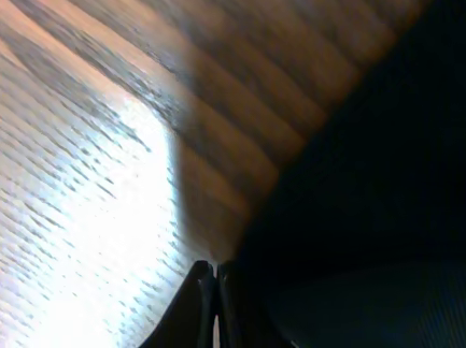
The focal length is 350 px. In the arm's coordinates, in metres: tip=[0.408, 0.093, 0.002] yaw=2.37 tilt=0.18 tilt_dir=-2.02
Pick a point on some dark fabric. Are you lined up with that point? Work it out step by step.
Dark fabric: pixel (407, 176)
Spot straight below the gripper: (214, 257)
Error right in the image ≈ 0.049 m
Error up in the image ≈ 0.030 m
Image right, in the arm's axes = (cos(yaw), sin(yaw)) = (cos(2.37), sin(2.37)) = (-0.717, 0.697)
Image up, in the arm's axes = (-sin(yaw), cos(yaw)) = (-0.697, -0.717)
Move = error right × image right + error up × image up = 0.049 × (-0.717, 0.697) + 0.030 × (-0.697, -0.717) = (-0.056, 0.013) m
Goal = tip + move = (0.408, 0.093) + (-0.056, 0.013) = (0.352, 0.106) m
Distance to move = √((-0.056)² + 0.013²) = 0.057 m
Lined up (within 0.02 m)? 0.057 ≥ 0.02, so no
